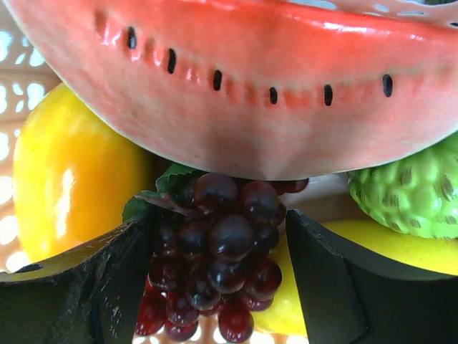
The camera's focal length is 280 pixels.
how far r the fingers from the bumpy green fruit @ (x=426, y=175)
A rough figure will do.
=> 9 cm.
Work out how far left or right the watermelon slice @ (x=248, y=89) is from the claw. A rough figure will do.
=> Right: 1 cm.
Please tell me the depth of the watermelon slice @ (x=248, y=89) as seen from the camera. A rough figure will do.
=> 9 cm.
